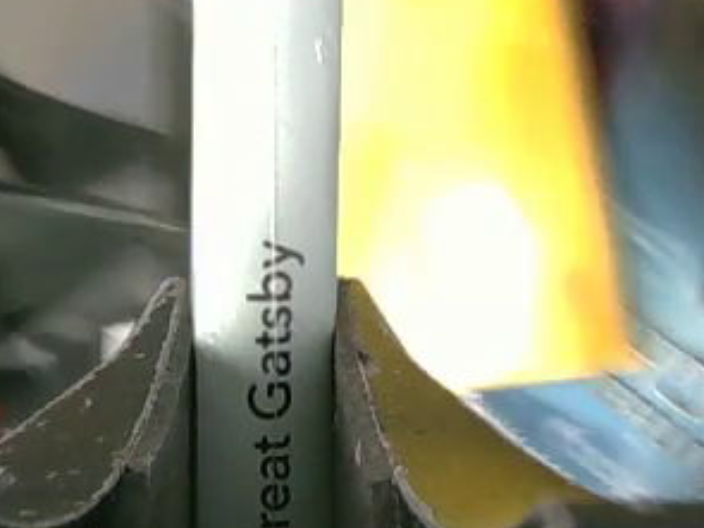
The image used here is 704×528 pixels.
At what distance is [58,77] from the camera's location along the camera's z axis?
603 mm

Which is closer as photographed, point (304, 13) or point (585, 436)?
point (304, 13)

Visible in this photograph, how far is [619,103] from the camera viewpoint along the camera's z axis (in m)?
0.329

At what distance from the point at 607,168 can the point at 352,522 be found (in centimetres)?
24.1

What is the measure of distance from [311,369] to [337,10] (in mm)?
46

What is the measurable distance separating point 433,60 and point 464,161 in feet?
0.141

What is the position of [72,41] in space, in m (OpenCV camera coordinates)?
(-0.184, -0.146, 0.595)

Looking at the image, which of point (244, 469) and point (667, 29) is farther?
point (667, 29)

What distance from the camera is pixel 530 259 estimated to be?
0.320 metres

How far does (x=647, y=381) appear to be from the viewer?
31.8 cm

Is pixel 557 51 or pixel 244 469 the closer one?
pixel 244 469

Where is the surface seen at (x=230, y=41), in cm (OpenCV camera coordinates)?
(-1.5, -2.8, 11.4)

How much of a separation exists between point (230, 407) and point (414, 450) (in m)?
0.042

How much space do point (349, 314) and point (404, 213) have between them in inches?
9.09

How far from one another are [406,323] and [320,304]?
0.227m

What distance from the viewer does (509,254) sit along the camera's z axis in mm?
325

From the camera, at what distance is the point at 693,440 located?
31.1 cm

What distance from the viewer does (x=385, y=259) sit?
356mm

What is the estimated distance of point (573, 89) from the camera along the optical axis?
0.317 meters

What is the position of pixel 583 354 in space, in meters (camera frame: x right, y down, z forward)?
(0.073, 0.028, 0.307)

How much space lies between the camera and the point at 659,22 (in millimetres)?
337
